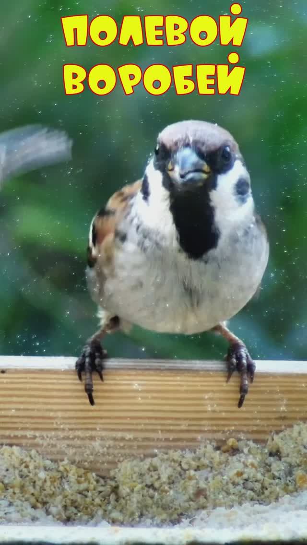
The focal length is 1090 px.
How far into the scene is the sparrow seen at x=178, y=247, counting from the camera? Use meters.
Approximately 0.366 meters.
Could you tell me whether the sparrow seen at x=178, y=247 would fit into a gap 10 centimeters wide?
Yes.
